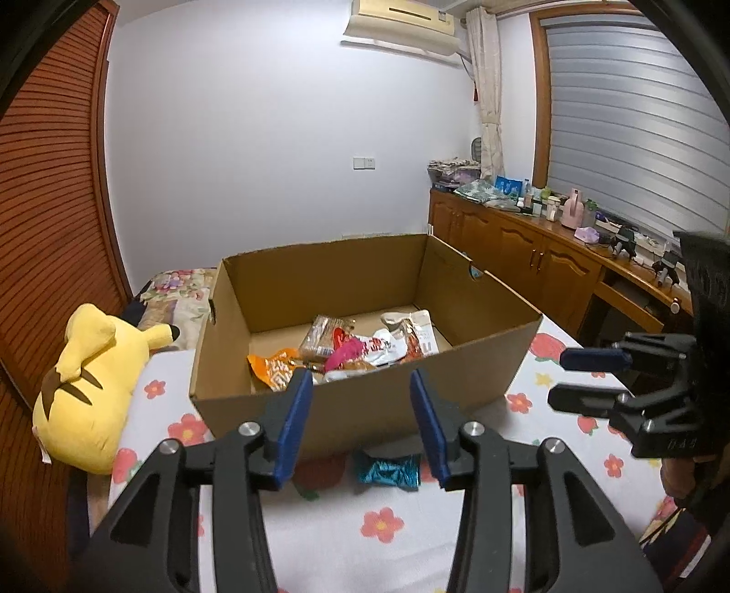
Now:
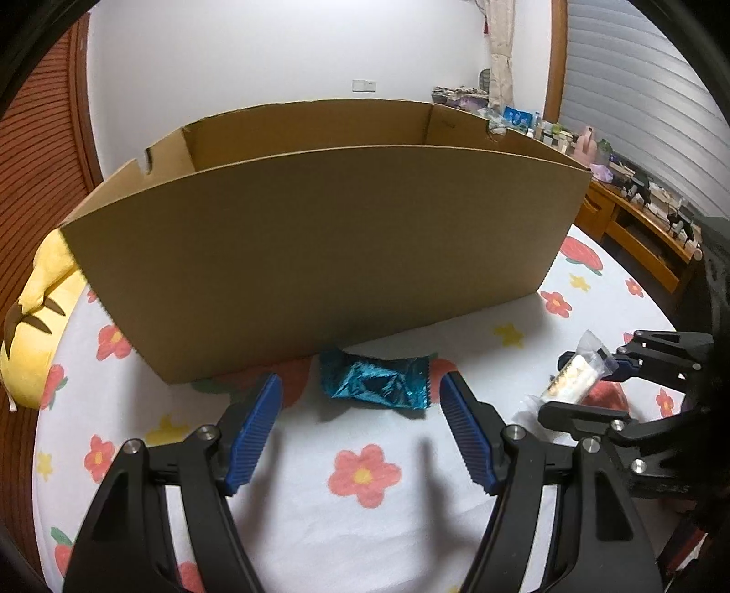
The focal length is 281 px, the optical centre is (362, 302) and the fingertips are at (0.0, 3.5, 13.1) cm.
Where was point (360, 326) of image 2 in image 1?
[375, 435]
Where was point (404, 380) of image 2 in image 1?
[404, 470]
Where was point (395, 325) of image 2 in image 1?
[397, 433]
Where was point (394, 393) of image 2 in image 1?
[398, 478]
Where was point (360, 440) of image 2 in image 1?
[378, 505]
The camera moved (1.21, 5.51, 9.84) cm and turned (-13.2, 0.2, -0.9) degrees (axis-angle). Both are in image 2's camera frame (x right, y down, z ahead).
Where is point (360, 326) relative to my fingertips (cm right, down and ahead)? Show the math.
Same point in image 1: (375, 435)
Lens distortion: too large to triangulate
Depth by eye: about 16.2 cm
Right of the camera = (x - centre x) * depth / focal length = (360 - 362) * 16.2 / 281 = -0.1 cm
Down from the camera = (y - centre y) * depth / focal length = (326 - 302) * 16.2 / 281 = 1.4 cm
From the fingertips = (right, down, depth) - fingertips = (-0.1, 1.4, 16.2) - (0.0, 3.5, 13.1) = (-0.1, -2.1, 3.1) cm
Between the fingers? no
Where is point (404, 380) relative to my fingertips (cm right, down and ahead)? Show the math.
Same point in image 1: (404, 470)
Lens distortion: too large to triangulate
Depth by eye: about 14.8 cm
Right of the camera = (x - centre x) * depth / focal length = (404 - 362) * 14.8 / 281 = 2.2 cm
Down from the camera = (y - centre y) * depth / focal length = (380 - 302) * 14.8 / 281 = 4.1 cm
From the fingertips = (right, down, depth) - fingertips = (2.2, 4.1, 14.8) - (0.0, 3.5, 13.1) = (2.2, 0.6, 1.7) cm
Between the fingers? maybe
